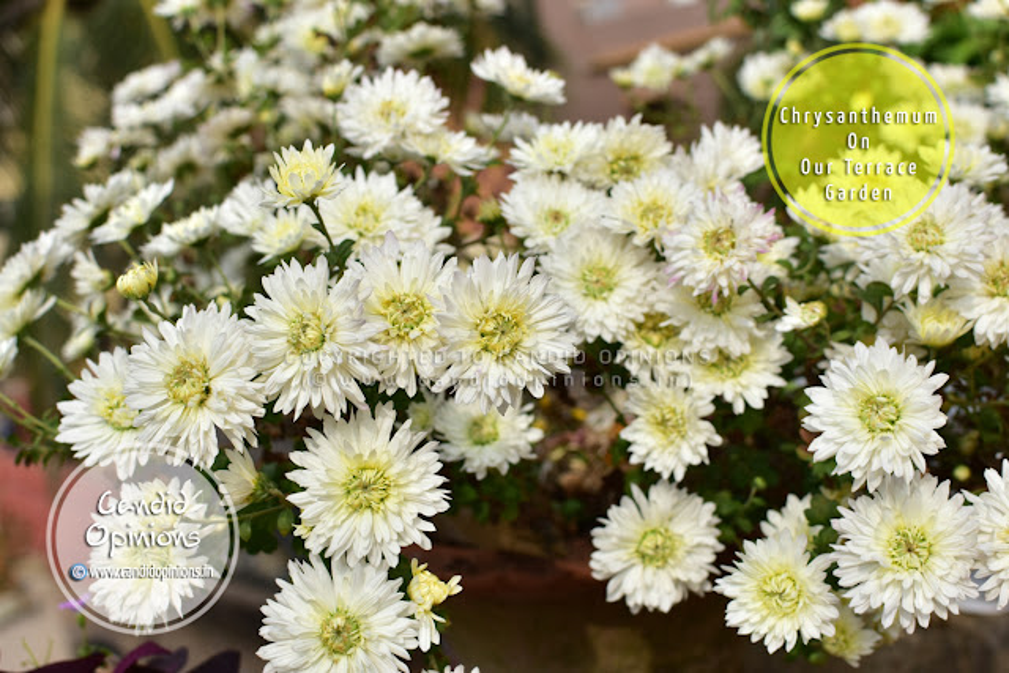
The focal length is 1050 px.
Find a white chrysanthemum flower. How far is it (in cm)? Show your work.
Position in the image: (368, 487)
Edge pixels: (355, 415), (380, 565)
Size in pixels = √((380 − 355)² + (565 − 415)²) = 152 px
Physical size ≈ 5.2 cm
Distance = focal length × physical size ÷ size in pixels = 1050 × 5.2 ÷ 152 = 35.9 cm
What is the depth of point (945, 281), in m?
0.40
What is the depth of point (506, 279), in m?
0.36
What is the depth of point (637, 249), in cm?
42.6
